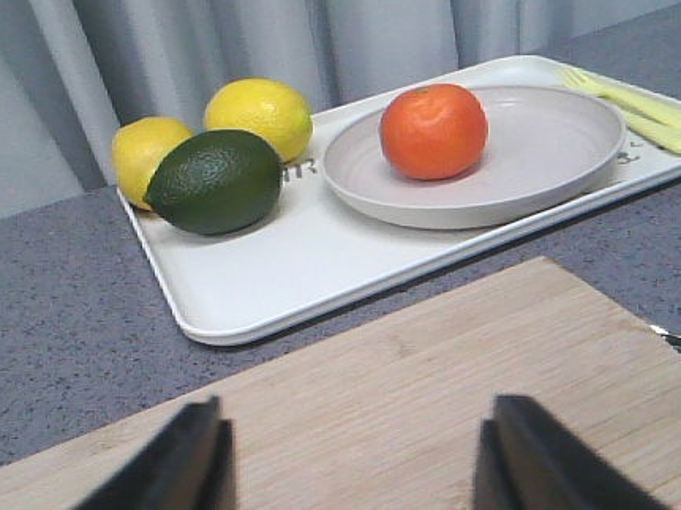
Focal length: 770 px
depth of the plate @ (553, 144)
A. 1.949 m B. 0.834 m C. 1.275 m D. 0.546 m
D

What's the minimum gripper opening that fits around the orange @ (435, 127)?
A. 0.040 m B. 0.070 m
B

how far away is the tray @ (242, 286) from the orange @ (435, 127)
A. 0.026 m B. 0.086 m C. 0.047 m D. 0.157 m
D

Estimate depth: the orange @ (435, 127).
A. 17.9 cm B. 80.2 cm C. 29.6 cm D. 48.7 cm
D

